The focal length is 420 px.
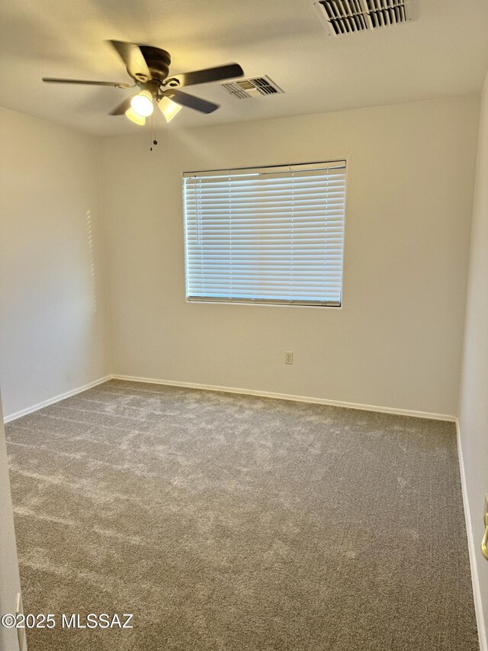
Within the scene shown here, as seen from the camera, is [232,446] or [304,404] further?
[304,404]

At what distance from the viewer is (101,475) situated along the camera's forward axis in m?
2.76

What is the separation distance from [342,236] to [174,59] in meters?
1.96

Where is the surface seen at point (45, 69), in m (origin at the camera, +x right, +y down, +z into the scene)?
(-1.25, -1.62, 2.67)

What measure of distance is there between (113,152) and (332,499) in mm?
3929

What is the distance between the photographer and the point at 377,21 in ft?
6.79

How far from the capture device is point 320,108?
11.5ft

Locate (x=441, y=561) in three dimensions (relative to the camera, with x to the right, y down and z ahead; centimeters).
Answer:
(92, 110, 197)

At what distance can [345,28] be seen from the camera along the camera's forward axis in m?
2.14

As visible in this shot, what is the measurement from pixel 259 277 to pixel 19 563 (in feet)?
9.63

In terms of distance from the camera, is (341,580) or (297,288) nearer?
(341,580)

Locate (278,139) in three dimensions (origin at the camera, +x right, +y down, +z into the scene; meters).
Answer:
(0.31, -1.67, 3.81)

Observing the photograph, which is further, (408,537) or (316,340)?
(316,340)

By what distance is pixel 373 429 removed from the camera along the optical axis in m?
3.44

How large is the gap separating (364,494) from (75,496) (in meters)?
1.72

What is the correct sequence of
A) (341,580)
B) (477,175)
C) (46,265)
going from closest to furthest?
1. (341,580)
2. (477,175)
3. (46,265)

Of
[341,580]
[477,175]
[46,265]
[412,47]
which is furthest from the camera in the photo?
[46,265]

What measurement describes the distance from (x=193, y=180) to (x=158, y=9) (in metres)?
2.22

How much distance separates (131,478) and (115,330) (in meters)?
2.39

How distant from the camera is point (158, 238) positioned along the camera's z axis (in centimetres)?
441

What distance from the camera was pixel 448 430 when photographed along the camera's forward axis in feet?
11.1

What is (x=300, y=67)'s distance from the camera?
265cm

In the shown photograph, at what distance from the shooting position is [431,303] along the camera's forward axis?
138 inches
